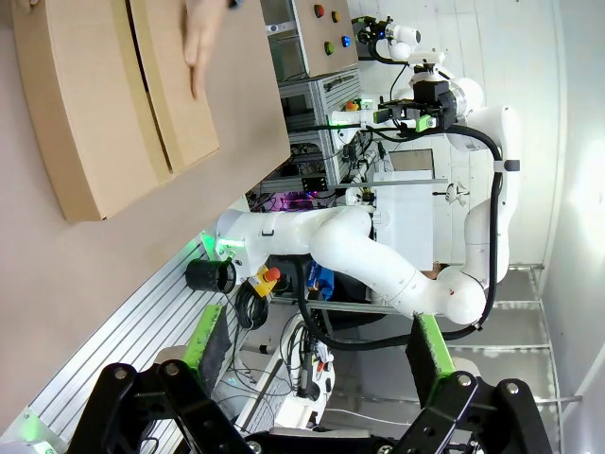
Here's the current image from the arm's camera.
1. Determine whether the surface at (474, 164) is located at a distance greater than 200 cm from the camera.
Yes
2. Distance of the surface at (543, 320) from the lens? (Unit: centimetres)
285.8
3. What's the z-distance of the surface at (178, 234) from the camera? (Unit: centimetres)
60.6
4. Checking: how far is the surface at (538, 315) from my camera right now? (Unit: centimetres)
292.4
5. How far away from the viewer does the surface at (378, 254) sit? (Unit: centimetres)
73.3
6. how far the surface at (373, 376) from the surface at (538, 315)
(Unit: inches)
73.9
